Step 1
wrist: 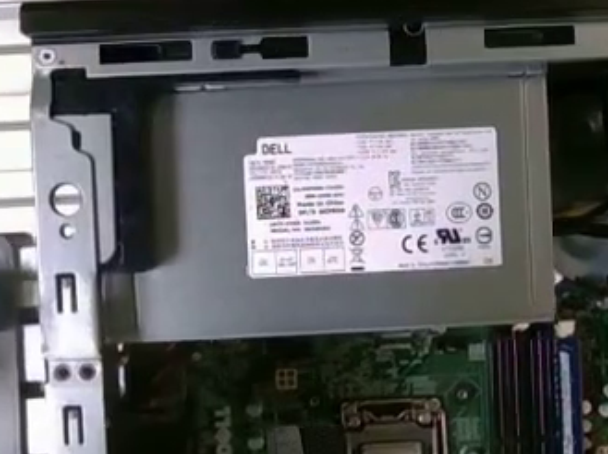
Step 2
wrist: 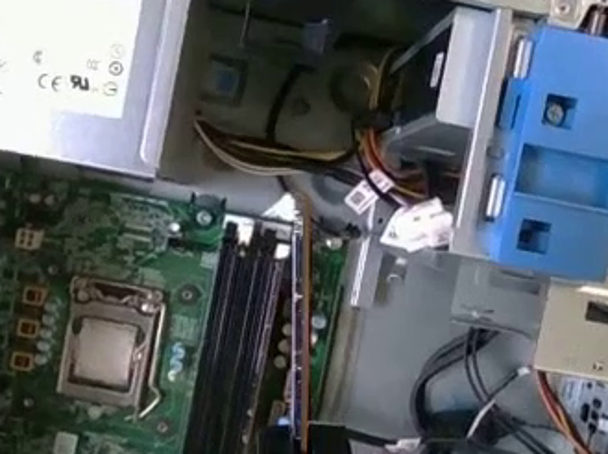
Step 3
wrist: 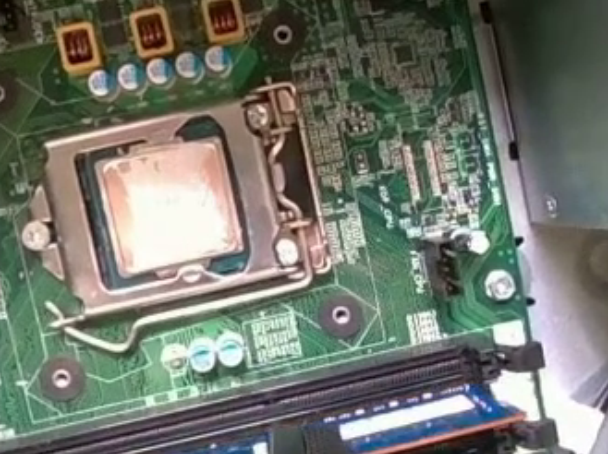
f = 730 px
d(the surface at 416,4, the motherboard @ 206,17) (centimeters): 5.6
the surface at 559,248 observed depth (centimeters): 21.2
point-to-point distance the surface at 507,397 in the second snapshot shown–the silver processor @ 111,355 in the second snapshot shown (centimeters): 22.6
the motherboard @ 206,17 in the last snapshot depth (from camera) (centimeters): 18.0
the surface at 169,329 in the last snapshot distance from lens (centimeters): 18.8
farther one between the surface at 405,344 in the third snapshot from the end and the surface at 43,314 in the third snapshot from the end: surface at 405,344 in the third snapshot from the end
